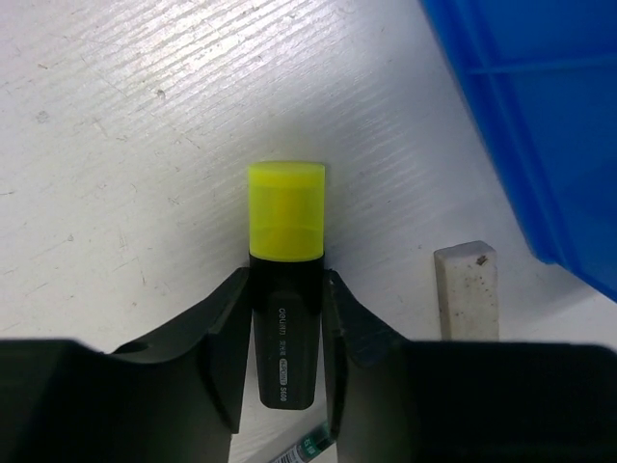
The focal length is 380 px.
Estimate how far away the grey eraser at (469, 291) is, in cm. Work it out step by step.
True size ≈ 2.2 cm
Edges: (438, 293), (496, 290)
Size in the image = √((496 - 438)² + (293 - 290)²) = 58 px
Depth = focal length · true size / size in the image = 380 · 2.2 / 58 = 14.4 cm
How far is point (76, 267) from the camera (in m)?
0.14
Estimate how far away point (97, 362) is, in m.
0.04
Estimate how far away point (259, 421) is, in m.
0.18
